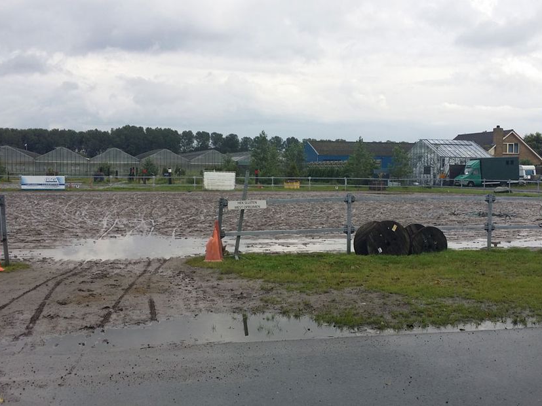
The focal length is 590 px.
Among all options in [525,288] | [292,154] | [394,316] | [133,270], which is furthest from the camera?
[292,154]

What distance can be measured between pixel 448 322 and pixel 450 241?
32.9ft

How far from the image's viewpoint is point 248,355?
261 inches

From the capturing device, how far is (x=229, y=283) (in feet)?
35.0

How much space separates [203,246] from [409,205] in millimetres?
18674

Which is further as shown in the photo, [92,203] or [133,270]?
[92,203]

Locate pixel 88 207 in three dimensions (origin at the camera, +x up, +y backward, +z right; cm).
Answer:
(-21, -2965, -892)

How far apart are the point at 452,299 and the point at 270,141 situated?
193ft

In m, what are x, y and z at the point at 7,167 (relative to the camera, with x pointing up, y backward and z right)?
(4.41, -76.60, -33.10)

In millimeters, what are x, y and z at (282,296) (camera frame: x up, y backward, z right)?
(-1506, -9573, 193)

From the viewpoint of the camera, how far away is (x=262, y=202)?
44.4 feet

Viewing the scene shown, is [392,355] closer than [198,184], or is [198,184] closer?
[392,355]

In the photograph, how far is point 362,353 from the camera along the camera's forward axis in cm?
662

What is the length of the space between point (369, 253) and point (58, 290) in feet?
21.8

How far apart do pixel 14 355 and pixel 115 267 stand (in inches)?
234

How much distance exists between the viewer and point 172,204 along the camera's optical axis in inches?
1238

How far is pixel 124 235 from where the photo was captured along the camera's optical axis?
62.0 ft

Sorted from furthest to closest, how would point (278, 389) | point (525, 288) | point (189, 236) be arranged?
point (189, 236)
point (525, 288)
point (278, 389)

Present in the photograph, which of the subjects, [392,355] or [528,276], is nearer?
[392,355]

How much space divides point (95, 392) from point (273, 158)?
58.8 metres

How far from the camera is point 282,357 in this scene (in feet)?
21.5

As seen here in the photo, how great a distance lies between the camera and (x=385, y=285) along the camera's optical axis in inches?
396

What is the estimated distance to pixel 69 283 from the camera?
10686 millimetres
